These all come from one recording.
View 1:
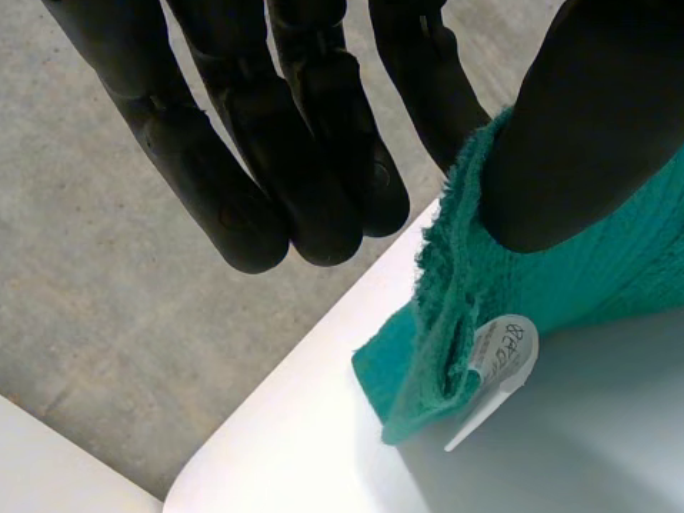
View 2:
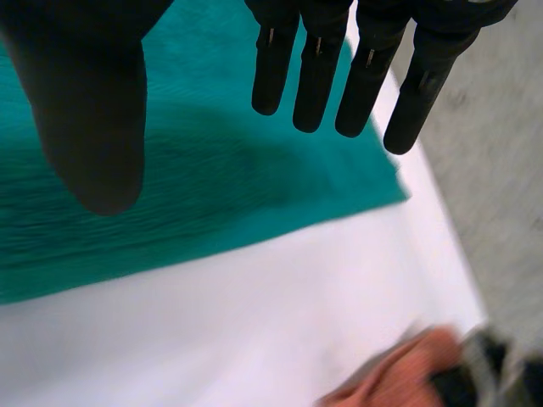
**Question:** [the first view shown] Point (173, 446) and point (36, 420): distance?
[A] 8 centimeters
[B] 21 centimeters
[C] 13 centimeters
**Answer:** C

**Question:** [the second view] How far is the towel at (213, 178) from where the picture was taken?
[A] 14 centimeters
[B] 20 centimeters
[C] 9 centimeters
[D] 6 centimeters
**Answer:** B

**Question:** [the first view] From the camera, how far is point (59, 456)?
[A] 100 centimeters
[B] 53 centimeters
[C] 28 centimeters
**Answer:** B

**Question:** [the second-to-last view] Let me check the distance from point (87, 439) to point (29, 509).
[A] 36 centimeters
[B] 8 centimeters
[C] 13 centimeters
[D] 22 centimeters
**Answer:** C

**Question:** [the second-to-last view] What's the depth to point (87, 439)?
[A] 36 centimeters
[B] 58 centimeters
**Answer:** B

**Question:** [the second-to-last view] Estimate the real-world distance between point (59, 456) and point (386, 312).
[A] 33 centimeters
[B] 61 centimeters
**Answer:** A

